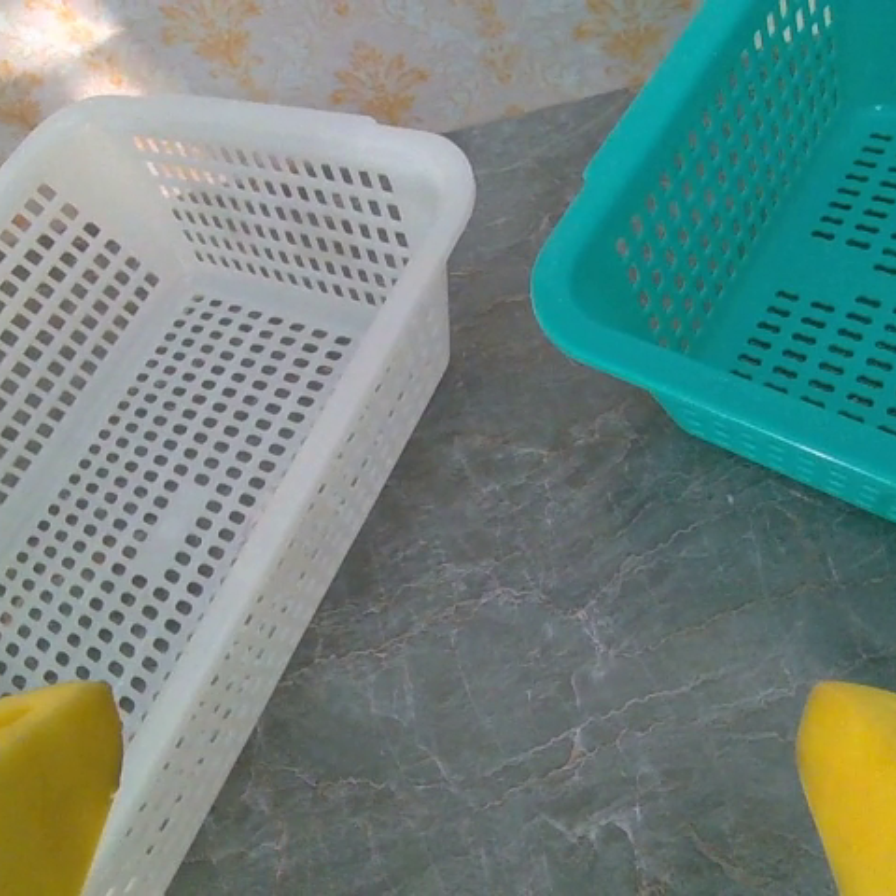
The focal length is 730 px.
In the frame, are the jaws right or left of the teal basket at (799, 243)? Answer: left
Which way — right or left — should the gripper move to back off from the white basket at (124, 476)? Answer: right
On the screen, to get to the teal basket at (799, 243), which vertical direction does the white basket at (124, 476) need to take? Answer: up
